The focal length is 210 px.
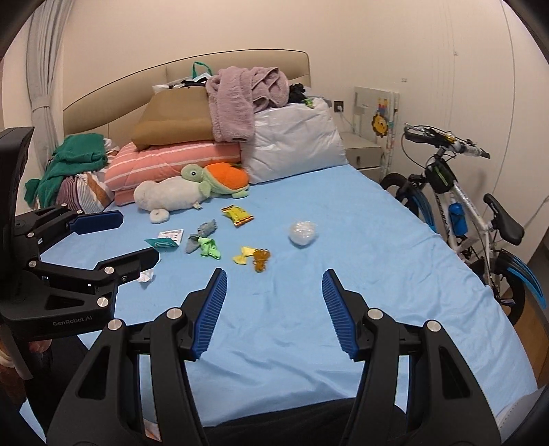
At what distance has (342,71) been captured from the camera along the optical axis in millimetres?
1233

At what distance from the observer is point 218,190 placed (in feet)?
2.44

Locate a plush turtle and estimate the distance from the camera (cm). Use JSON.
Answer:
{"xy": [220, 178], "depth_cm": 73.0}

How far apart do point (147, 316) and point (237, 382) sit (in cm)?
25.2

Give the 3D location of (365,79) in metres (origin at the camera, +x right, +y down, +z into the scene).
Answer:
(0.734, -1.133, 1.302)

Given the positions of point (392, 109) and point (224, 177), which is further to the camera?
point (392, 109)

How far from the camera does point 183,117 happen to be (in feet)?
2.37

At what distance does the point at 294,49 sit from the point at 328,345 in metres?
1.54

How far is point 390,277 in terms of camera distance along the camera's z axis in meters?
0.44

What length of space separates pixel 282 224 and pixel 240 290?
0.832ft

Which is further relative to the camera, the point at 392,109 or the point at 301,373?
the point at 392,109

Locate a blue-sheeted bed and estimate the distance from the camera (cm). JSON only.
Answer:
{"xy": [309, 309], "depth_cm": 40.1}

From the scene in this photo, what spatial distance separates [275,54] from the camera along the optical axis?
39.84 inches

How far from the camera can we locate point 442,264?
44.5cm

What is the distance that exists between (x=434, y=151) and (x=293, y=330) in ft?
4.26

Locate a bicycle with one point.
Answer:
(456, 206)

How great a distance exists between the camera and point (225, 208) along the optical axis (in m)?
0.67

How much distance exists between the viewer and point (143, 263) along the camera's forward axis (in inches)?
5.31

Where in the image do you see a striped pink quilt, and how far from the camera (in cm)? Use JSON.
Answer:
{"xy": [172, 160], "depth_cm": 73.8}

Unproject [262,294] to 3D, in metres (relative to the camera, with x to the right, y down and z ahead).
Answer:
(-0.026, 0.160, 0.439)
